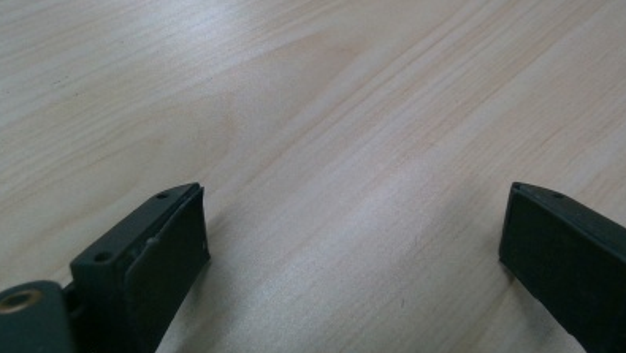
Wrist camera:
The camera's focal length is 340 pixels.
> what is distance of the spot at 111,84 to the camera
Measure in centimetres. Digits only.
13.1
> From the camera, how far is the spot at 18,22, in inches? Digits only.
5.8
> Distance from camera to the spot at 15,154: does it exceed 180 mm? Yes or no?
No
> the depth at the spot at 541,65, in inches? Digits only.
5.2
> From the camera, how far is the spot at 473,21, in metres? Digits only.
0.145
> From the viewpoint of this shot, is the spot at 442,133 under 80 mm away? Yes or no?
No
